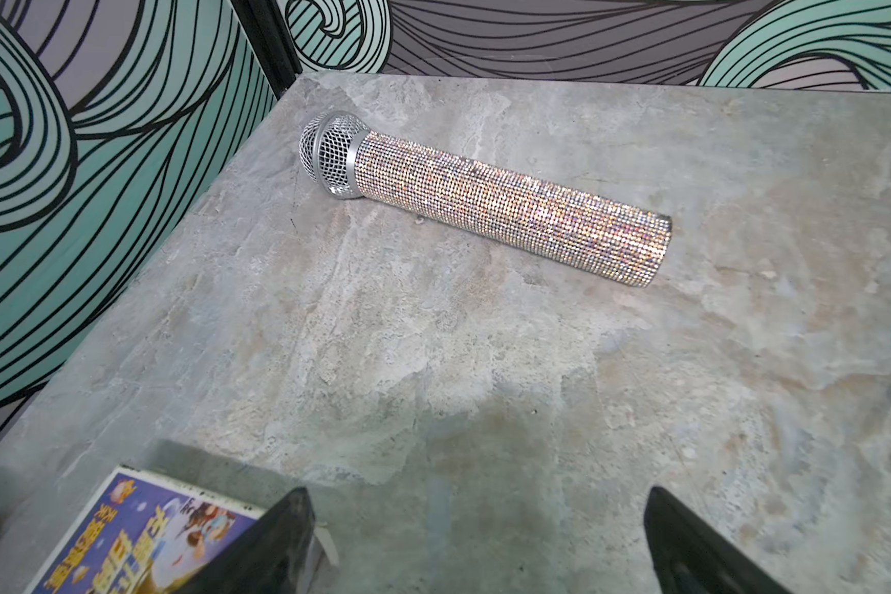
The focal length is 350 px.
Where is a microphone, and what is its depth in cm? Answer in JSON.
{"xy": [593, 234], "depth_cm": 18.4}
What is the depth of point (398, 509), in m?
0.145
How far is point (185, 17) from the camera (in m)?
0.285
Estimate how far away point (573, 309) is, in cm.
19.5
